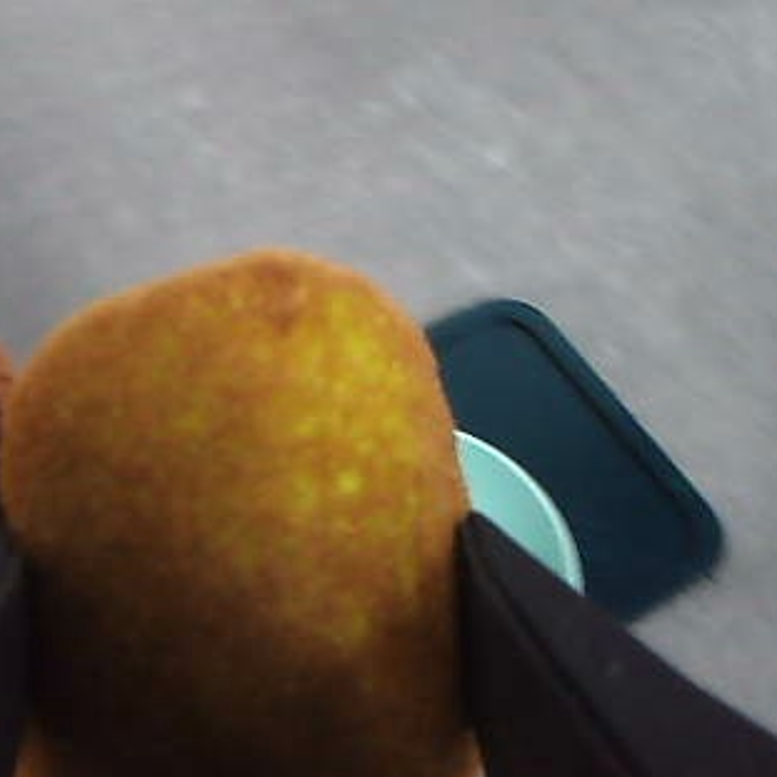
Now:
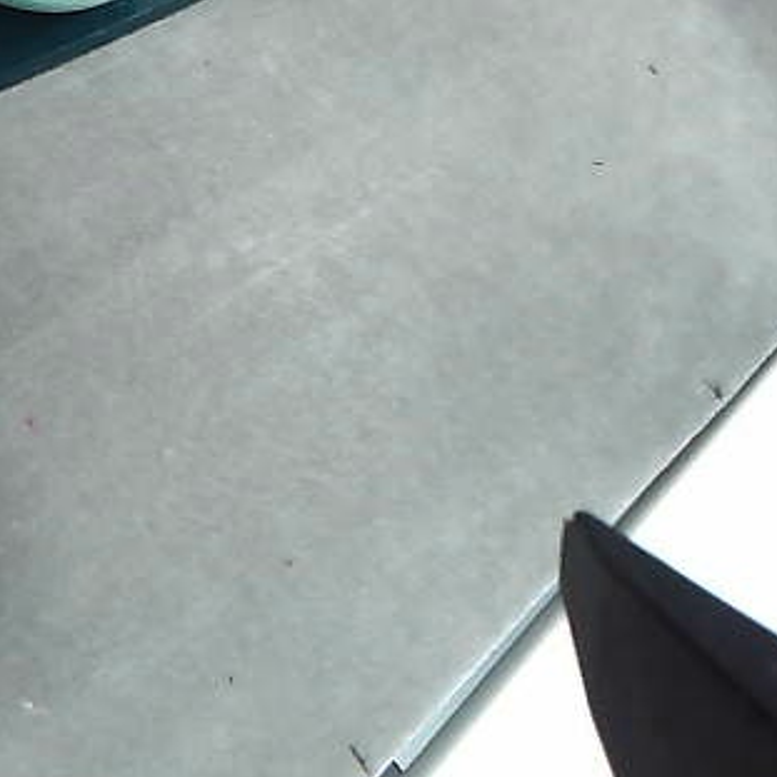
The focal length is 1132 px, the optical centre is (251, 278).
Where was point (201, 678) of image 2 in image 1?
out of view
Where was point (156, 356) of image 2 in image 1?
out of view
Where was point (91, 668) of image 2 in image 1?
out of view
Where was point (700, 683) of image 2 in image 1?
on the gripper
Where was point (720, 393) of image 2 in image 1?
out of view
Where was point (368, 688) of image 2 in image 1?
out of view
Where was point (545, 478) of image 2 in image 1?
out of view
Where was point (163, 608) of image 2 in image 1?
out of view
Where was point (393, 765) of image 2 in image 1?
out of view
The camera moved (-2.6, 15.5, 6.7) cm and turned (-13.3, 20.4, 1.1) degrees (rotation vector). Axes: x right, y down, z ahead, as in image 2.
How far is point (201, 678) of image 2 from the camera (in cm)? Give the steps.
Match in image 1: out of view, so can't triangulate
Depth ≈ 33.2 cm
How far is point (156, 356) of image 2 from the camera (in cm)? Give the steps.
Match in image 1: out of view, so can't triangulate
Depth ≈ 37.1 cm
